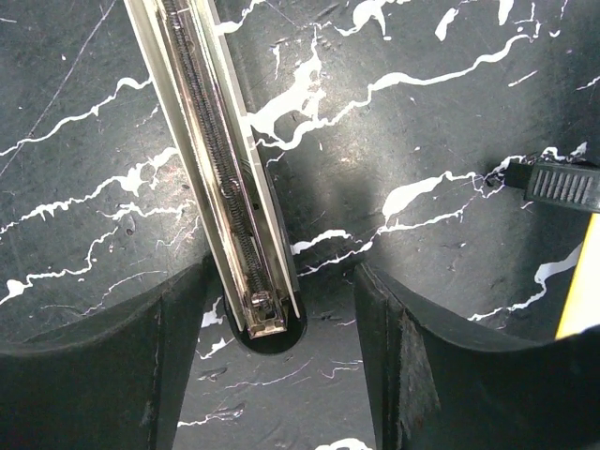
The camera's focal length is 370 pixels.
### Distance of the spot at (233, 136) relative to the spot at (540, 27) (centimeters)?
Roughly 12.0cm in a straight line.

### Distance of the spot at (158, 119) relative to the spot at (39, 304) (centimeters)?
Roughly 9.4cm in a straight line.

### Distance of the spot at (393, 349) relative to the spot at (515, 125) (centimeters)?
Roughly 10.5cm in a straight line.

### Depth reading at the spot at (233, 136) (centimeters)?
Roughly 13.1cm.

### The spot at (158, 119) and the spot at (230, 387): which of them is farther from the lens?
The spot at (230, 387) lies farther out.

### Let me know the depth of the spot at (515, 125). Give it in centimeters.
It's 14.2cm away.

